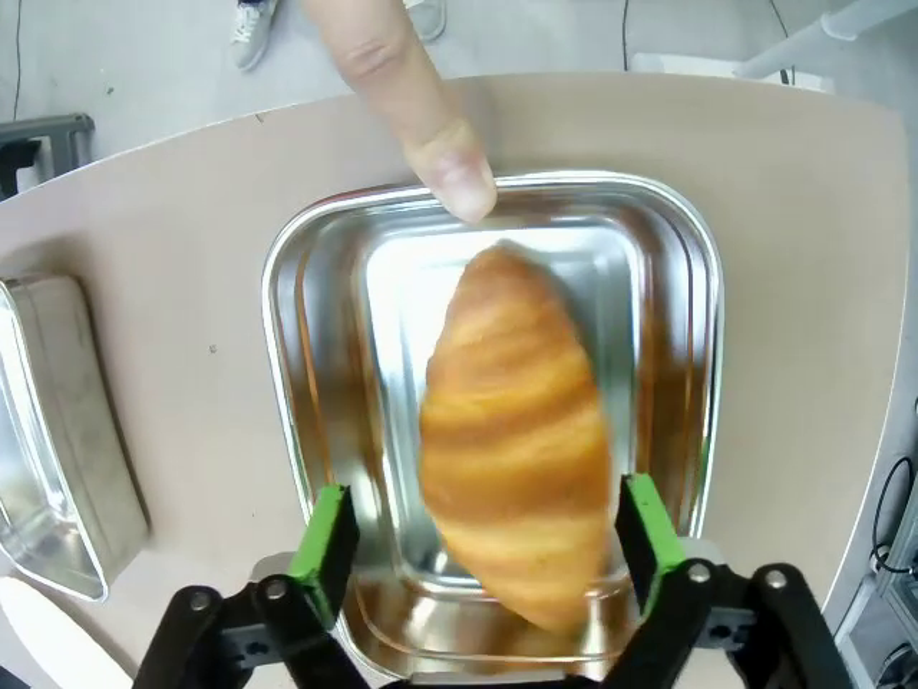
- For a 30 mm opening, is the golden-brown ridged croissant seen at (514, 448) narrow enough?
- no
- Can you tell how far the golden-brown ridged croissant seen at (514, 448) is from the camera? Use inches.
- ~5.8 in
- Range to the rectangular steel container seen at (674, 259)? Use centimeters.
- ~14.5 cm
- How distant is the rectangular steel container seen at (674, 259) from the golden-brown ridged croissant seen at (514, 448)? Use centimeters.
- ~7.4 cm
